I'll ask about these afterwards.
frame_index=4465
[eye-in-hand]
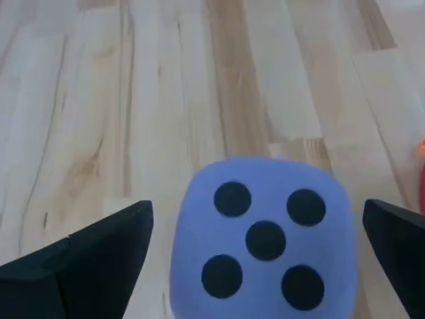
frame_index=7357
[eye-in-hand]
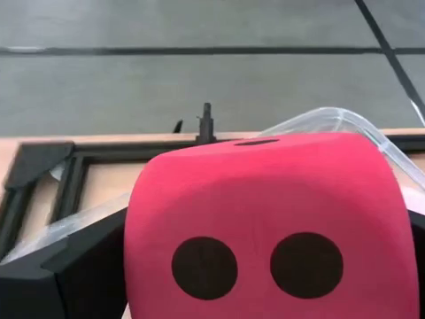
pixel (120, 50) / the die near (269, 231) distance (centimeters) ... 201.4
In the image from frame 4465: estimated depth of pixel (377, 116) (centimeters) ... 22.3
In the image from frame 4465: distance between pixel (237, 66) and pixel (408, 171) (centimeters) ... 16.6
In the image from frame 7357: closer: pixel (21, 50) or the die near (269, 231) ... die near (269, 231)
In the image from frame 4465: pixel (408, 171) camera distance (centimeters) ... 20.2
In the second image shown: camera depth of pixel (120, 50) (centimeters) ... 185.9
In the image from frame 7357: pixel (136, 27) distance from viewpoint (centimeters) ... 200.3
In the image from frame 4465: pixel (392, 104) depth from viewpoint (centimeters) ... 22.6
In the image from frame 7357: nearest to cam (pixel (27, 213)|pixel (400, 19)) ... pixel (27, 213)
